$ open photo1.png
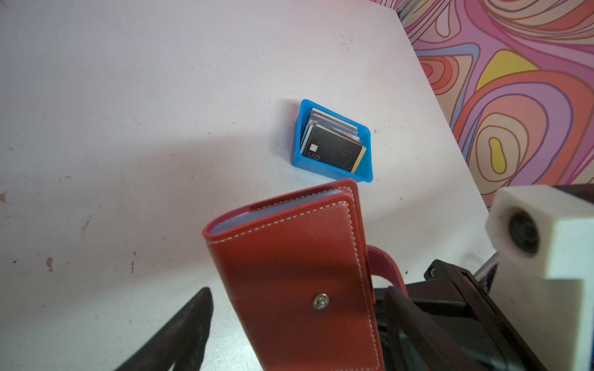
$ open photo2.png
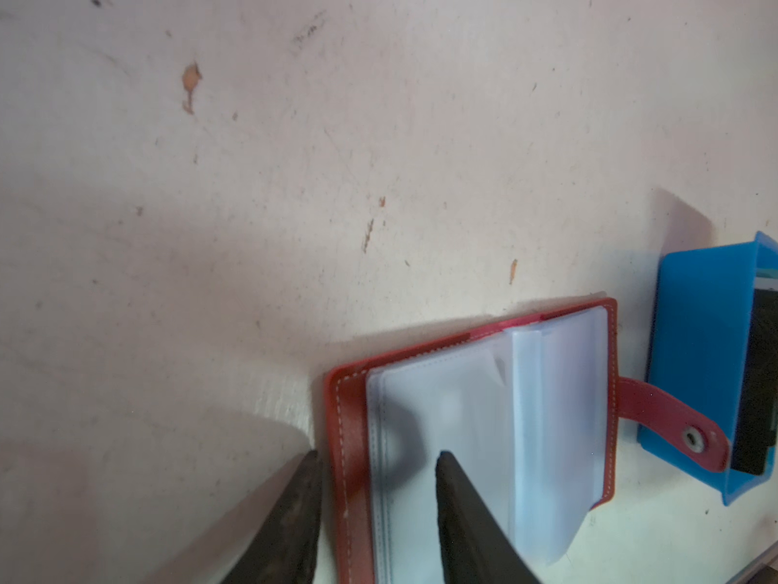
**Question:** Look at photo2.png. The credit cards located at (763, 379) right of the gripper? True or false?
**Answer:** True.

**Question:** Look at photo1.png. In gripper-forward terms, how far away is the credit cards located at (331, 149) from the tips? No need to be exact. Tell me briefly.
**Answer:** Roughly 0.23 m ahead of the tips.

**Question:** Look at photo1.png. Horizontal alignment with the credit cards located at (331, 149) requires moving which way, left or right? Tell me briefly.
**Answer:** Going by the photo, right.

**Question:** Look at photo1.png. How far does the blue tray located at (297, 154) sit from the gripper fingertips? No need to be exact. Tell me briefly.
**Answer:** 0.20 m in a straight line.

